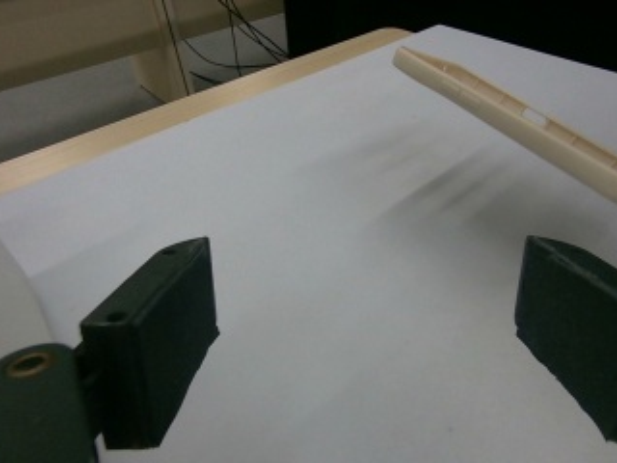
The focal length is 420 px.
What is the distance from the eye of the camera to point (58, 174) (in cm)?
36.8

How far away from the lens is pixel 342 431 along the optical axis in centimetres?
19.3

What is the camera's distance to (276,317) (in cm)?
24.2

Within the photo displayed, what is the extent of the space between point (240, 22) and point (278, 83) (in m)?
1.31

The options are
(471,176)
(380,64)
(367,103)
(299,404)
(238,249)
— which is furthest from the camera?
(380,64)

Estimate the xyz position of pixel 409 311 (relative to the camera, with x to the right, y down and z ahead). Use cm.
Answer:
(5.9, 4.6, 23.9)

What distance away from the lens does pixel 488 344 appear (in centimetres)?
22.0

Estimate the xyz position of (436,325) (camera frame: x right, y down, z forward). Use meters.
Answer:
(0.072, 0.053, 0.231)

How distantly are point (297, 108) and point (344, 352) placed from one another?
0.28 metres

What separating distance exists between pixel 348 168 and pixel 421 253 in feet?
0.36

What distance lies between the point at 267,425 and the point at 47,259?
196 millimetres

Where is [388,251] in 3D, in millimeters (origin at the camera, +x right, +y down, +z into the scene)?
(53, 13, 275)

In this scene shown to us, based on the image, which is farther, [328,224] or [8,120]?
[8,120]

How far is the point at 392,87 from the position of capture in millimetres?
453

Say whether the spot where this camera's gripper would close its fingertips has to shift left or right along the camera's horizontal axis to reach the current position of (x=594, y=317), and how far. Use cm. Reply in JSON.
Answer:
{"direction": "right", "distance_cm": 3.6}

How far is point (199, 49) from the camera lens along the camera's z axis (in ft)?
7.36

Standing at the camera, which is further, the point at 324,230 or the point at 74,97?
the point at 74,97

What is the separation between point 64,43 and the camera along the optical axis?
1.42 m

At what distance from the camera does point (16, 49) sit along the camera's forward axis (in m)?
1.36

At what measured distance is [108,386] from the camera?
6.9cm

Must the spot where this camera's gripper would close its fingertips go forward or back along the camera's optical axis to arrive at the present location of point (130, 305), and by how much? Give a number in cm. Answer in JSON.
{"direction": "back", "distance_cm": 4.2}

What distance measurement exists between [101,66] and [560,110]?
253.8 cm

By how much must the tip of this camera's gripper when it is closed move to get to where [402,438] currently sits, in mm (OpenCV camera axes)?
(27, 87, 75)

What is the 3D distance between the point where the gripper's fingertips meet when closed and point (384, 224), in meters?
0.19

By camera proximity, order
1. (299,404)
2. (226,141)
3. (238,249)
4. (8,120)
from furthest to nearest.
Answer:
(8,120)
(226,141)
(238,249)
(299,404)

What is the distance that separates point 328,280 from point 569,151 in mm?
147

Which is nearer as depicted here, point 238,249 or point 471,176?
point 238,249
